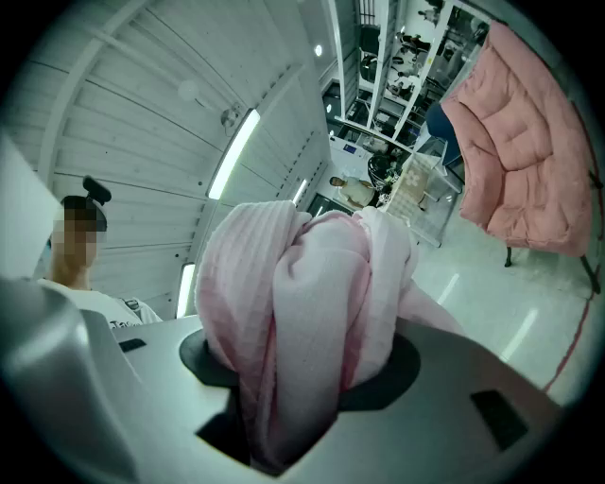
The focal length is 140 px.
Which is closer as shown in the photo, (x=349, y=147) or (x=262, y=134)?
(x=262, y=134)

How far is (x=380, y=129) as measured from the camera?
4.474 m

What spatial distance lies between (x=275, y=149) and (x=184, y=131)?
5.829ft

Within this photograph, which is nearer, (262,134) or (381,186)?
(381,186)

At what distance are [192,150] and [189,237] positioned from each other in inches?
49.70

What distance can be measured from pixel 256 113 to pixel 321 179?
4262 millimetres

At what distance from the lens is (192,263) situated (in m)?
1.713

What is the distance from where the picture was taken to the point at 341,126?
16.332ft

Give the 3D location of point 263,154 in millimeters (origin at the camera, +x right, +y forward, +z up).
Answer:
(-675, 2322, 1494)

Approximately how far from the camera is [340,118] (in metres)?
1.844

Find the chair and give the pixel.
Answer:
(525, 160)

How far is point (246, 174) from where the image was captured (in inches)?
89.03

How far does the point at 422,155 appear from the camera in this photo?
1.156 metres

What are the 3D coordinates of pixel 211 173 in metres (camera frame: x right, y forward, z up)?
(-1.217, 1.662, 0.869)

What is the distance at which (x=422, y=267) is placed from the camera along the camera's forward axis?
1.466 meters

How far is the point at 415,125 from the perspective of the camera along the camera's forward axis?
1550 mm

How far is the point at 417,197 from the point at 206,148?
97.33 inches

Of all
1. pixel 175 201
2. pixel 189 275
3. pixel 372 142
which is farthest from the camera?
pixel 372 142
